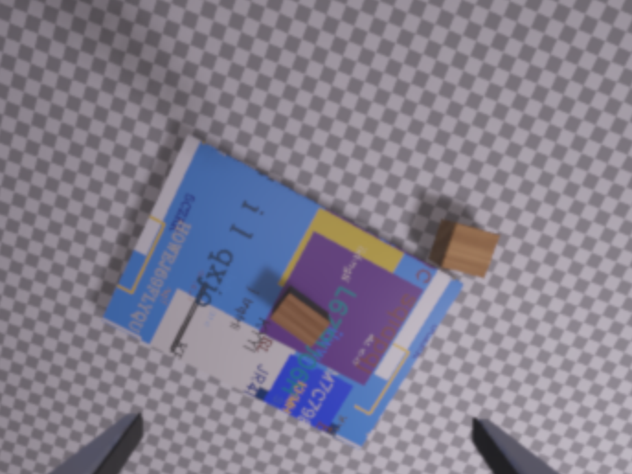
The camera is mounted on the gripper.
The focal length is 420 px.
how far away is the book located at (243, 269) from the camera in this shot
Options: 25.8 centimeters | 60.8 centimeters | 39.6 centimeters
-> 25.8 centimeters
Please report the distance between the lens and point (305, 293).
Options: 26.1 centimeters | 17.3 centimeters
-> 26.1 centimeters
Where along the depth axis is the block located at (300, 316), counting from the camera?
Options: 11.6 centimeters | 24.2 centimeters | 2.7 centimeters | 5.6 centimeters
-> 24.2 centimeters
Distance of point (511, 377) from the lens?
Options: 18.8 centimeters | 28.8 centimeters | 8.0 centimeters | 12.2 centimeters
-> 28.8 centimeters
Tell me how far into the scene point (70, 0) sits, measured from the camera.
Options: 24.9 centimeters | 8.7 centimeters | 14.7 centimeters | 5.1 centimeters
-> 24.9 centimeters
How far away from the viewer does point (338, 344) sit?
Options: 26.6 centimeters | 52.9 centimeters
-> 26.6 centimeters
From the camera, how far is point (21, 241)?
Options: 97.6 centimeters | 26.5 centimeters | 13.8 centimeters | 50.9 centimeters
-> 26.5 centimeters
